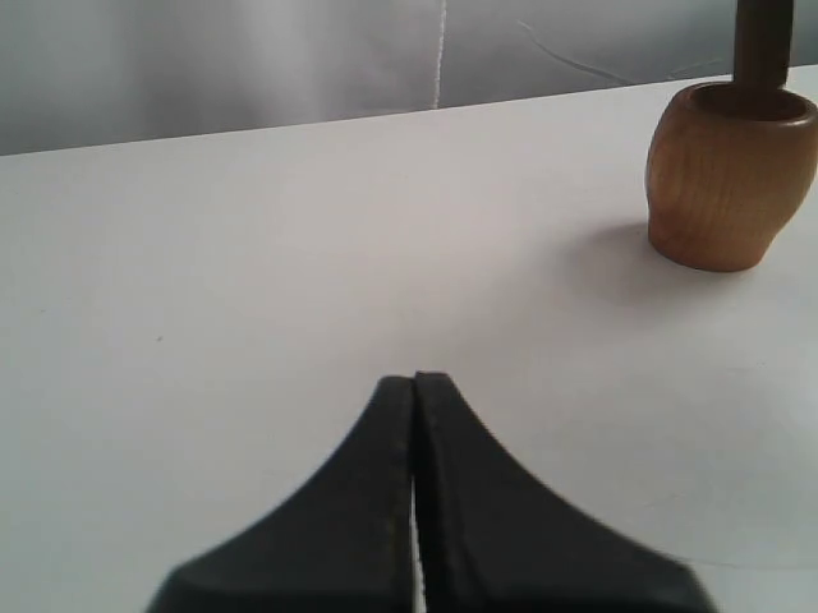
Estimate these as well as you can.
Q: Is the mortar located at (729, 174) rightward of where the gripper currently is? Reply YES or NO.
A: YES
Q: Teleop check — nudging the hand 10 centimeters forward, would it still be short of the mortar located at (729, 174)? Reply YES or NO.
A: YES
